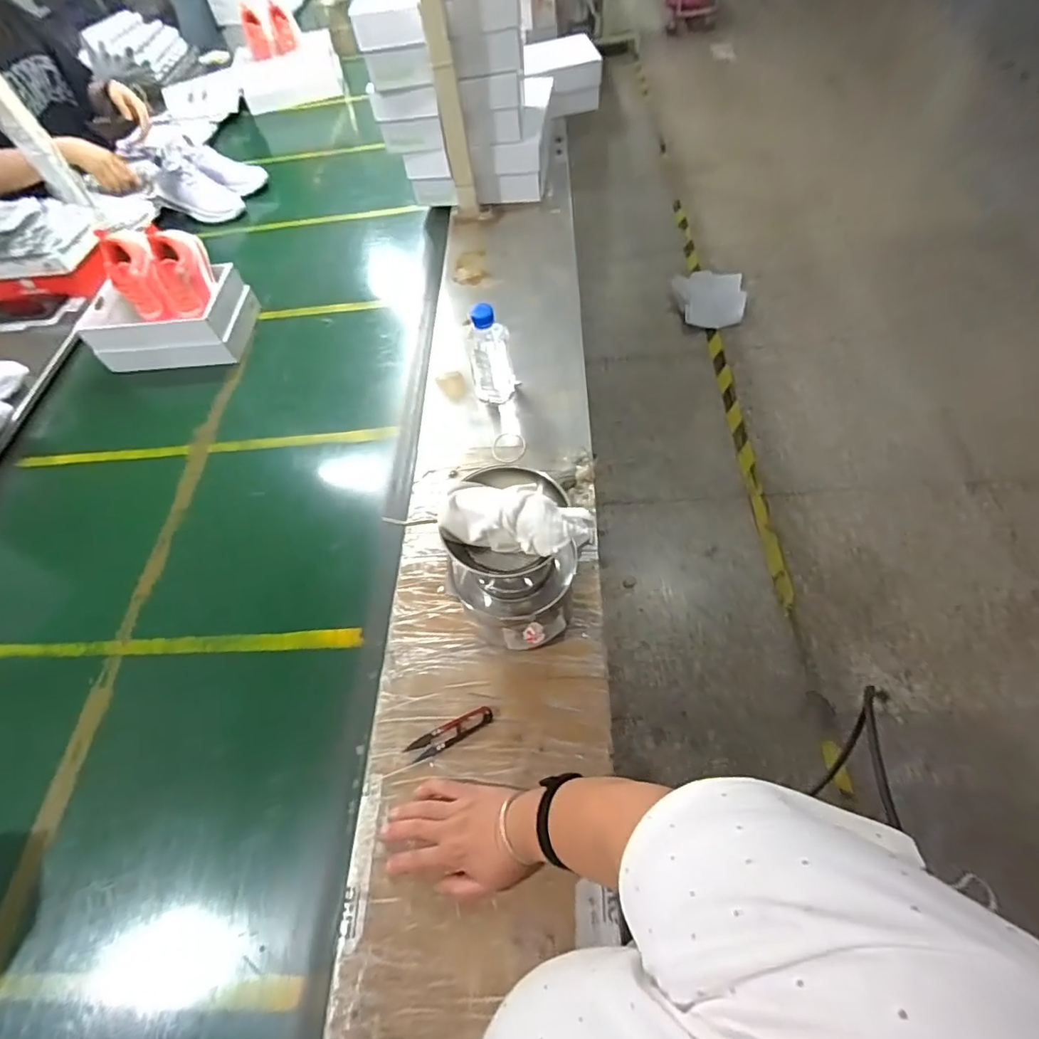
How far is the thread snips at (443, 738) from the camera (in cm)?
57.4
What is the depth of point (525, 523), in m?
0.473
